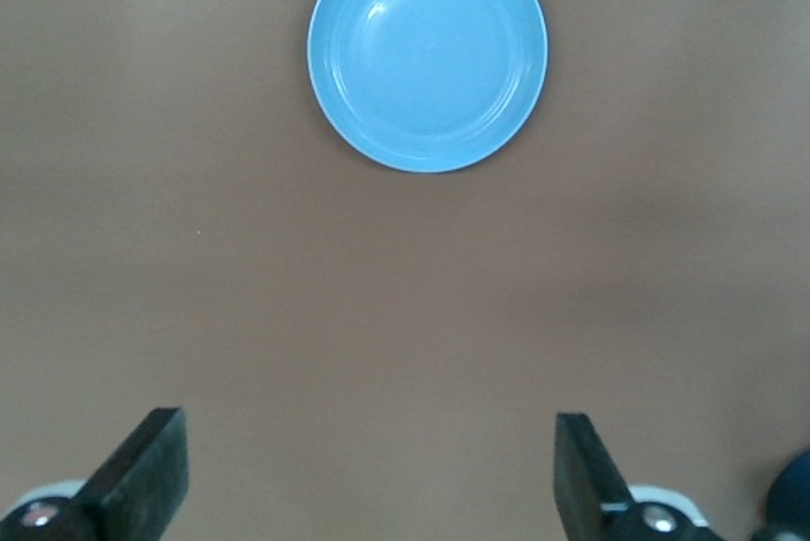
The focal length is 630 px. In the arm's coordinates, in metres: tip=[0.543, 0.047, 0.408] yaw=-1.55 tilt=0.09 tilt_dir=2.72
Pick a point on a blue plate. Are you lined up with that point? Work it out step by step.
Blue plate: at (429, 51)
Where the gripper would land: (419, 173)
Gap right in the picture ≈ 0.009 m
Gap up in the picture ≈ 0.107 m
Picture right, in the arm's axes = (cos(yaw), sin(yaw)) = (cos(-1.55), sin(-1.55)) = (0.021, -1.000)
Picture up, in the arm's axes = (-sin(yaw), cos(yaw)) = (1.000, 0.021)
Move = gap right · picture right + gap up · picture up = 0.009 · (0.021, -1.000) + 0.107 · (1.000, 0.021) = (0.107, -0.007) m
Target = tip + move = (0.543, 0.047) + (0.107, -0.007) = (0.650, 0.040) m
Length of the move = √(0.107² + (-0.007)²) = 0.107 m
Lined up (within 0.02 m)? 0.107 ≥ 0.02, so no
